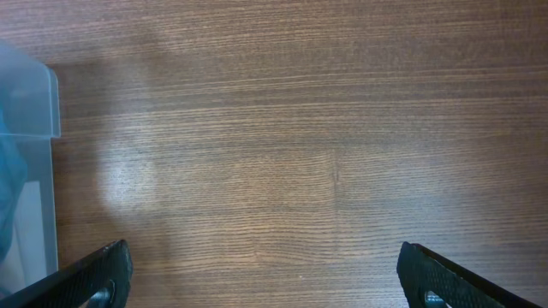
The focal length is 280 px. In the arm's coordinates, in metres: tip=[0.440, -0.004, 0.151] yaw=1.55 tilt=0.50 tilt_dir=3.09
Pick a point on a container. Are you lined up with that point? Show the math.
Container: pixel (29, 98)
Spot straight below the gripper: (269, 203)
Error right in the image ≈ -0.200 m
Error up in the image ≈ 0.089 m
Image right, in the arm's axes = (cos(yaw), sin(yaw)) = (cos(1.55), sin(1.55)) = (0.021, 1.000)
Image up, in the arm's axes = (-sin(yaw), cos(yaw)) = (-1.000, 0.021)
Move = error right * image right + error up * image up = -0.200 * (0.021, 1.000) + 0.089 * (-1.000, 0.021) = (-0.093, -0.198) m
Target = tip + move = (0.440, -0.004) + (-0.093, -0.198) = (0.347, -0.202) m
Length of the move = sqrt((-0.093)^2 + (-0.198)^2) = 0.219 m
Lined up (within 0.02 m)? 0.219 >= 0.02, so no
